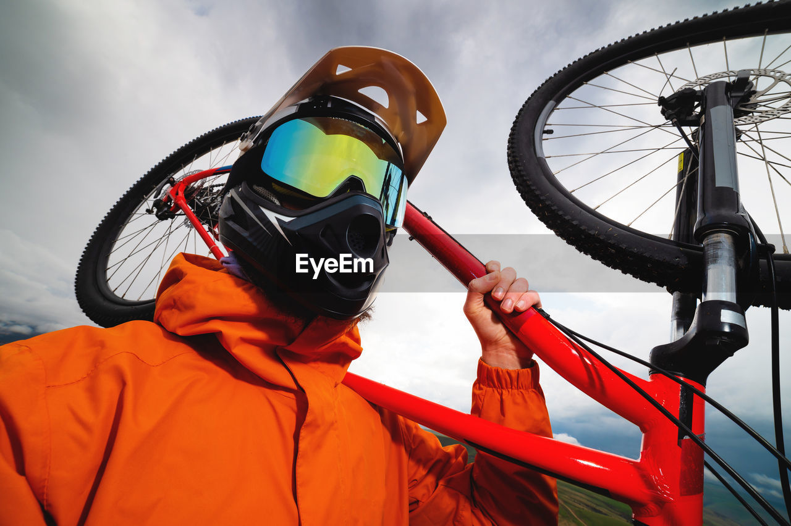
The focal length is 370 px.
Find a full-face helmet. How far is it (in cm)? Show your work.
Pixel: (330, 178)
Edges: (281, 291), (387, 52)
Size in the image = √((387 - 281)² + (291 - 52)²) = 261 px
True size ≈ 34.5 cm
Depth = focal length × true size / size in the image = 370 × 34.5 / 261 = 48.9 cm
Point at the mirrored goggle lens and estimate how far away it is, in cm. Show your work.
Pixel: (335, 161)
Edges: (269, 139), (405, 184)
Size in the image = √((405 - 269)² + (184 - 139)²) = 143 px
True size ≈ 19.6 cm
Depth = focal length × true size / size in the image = 370 × 19.6 / 143 = 50.7 cm
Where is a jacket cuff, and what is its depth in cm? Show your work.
Pixel: (508, 376)
Edges: (477, 375), (538, 378)
Size in the image = √((538 - 477)² + (378 - 375)²) = 61 px
True size ≈ 7.6 cm
Depth = focal length × true size / size in the image = 370 × 7.6 / 61 = 46.1 cm
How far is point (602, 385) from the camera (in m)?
0.40
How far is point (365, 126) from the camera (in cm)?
53.7
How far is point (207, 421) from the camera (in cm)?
33.3
